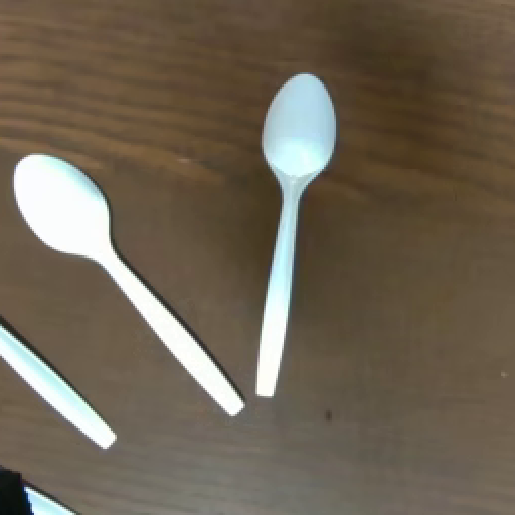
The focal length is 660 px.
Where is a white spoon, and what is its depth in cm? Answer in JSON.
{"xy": [63, 202], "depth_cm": 32.5}
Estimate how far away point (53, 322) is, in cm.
31.7
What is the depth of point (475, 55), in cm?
35.5
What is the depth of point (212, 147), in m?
0.338
